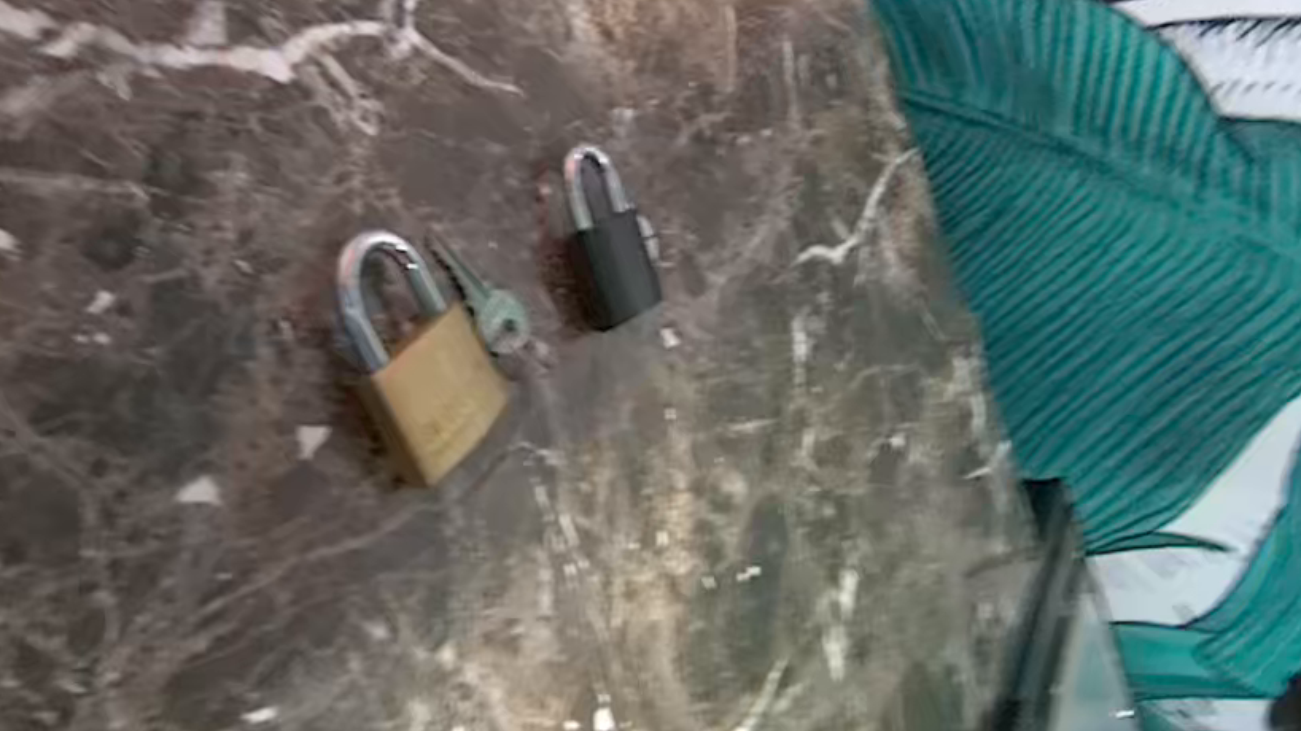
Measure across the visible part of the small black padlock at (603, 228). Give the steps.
Physical size ≈ 5.4 cm
Edge pixels: (581, 144), (629, 322)
Apparent size = √((629 - 581)² + (322 - 144)²) = 184 px
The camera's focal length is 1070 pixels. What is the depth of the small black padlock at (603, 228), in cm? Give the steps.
Distance = focal length · physical size / apparent size = 1070 · 5.4 / 184 = 31.4 cm
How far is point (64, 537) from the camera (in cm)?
17.8
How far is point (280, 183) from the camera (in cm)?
23.1
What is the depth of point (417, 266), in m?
0.25
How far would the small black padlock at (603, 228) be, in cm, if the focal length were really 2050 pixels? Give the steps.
Distance = focal length · physical size / apparent size = 2050 · 5.4 / 184 = 60.2 cm
